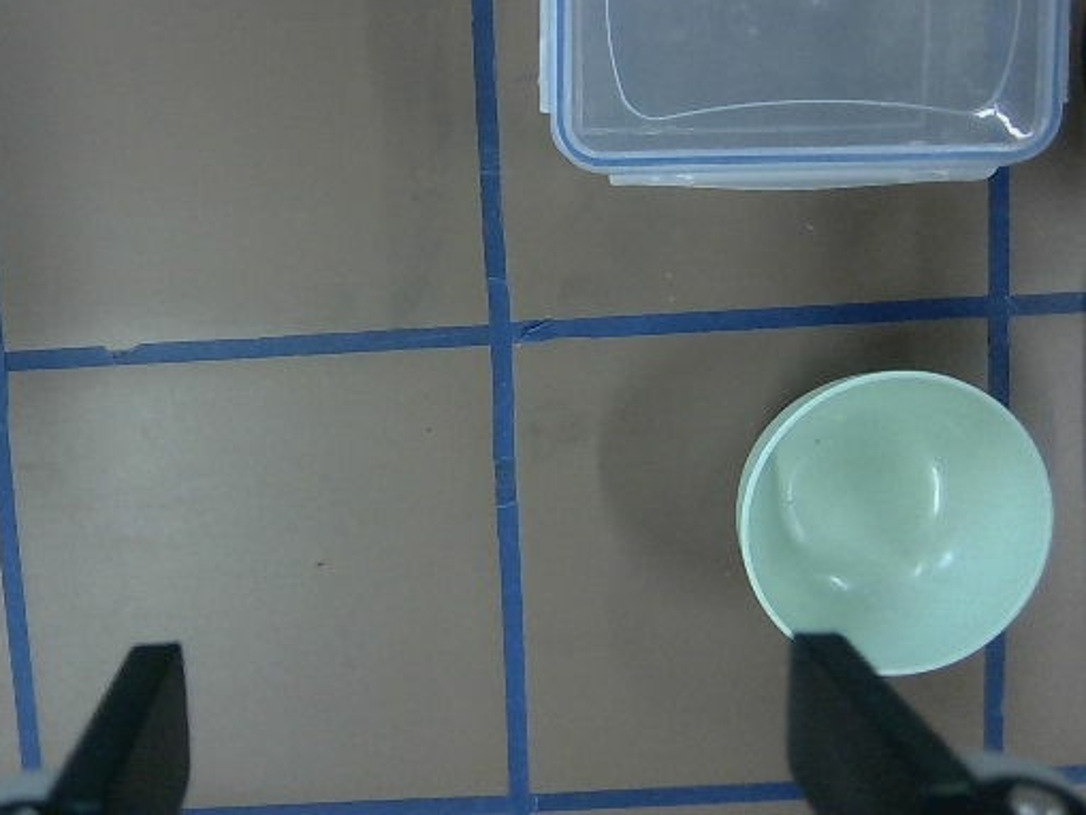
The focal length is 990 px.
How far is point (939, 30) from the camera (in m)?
0.390
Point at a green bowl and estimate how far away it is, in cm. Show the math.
Position in the image: (895, 515)
Edges: (749, 455), (1037, 575)
Span in pixels = sqrt((1037 - 749)^2 + (575 - 455)^2) = 312 px
Real span: about 13.7 cm
Distance from the camera = focal length * real span / span in pixels = 990 * 13.7 / 312 = 43.5 cm
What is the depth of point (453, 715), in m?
0.497
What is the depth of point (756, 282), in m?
0.473
